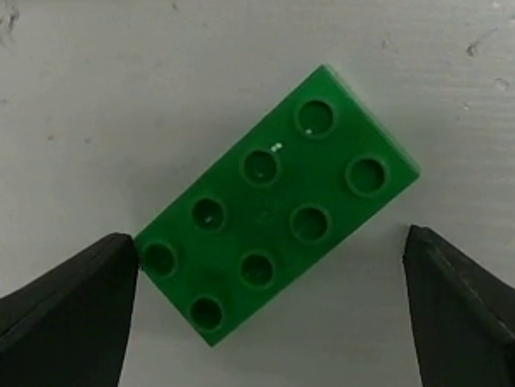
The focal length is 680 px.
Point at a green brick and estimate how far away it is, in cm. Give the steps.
Location: (318, 166)
Edges: (169, 300), (372, 118)
Apparent size = √((372 − 169)² + (300 − 118)²) = 273 px
Physical size ≈ 6.2 cm
Distance = focal length × physical size ÷ apparent size = 680 × 6.2 ÷ 273 = 15.4 cm
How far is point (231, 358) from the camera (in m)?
0.166
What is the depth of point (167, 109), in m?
0.158
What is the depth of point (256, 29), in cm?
15.1
